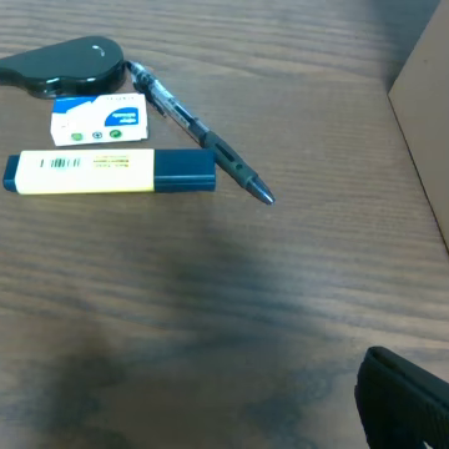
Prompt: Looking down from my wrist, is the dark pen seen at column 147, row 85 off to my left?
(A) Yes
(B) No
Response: A

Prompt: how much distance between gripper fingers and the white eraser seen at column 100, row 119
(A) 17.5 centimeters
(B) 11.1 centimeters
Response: A

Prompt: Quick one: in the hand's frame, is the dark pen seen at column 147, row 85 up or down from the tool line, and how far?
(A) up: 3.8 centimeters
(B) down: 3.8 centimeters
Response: A

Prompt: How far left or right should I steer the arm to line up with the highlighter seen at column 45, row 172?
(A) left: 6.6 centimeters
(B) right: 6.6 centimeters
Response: A

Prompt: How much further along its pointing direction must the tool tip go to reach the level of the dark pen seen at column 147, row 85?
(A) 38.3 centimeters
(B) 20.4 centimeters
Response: B

